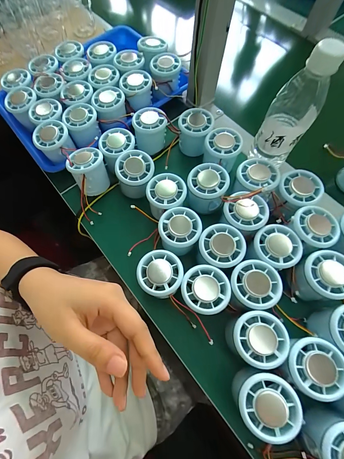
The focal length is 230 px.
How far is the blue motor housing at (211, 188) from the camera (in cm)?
34.8
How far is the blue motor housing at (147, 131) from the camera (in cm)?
40.0
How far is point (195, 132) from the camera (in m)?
0.374
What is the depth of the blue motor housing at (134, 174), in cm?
35.9
